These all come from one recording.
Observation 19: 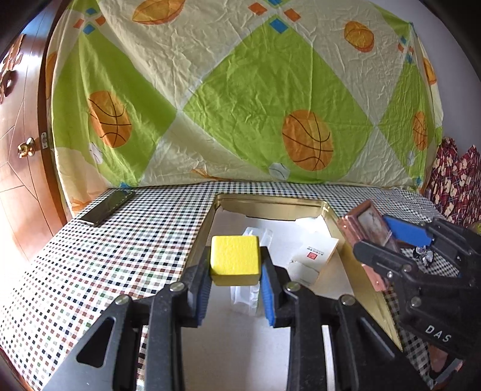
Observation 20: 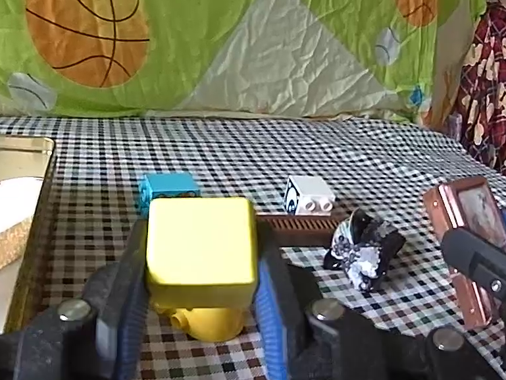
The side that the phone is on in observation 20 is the right.
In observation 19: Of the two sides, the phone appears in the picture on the left.
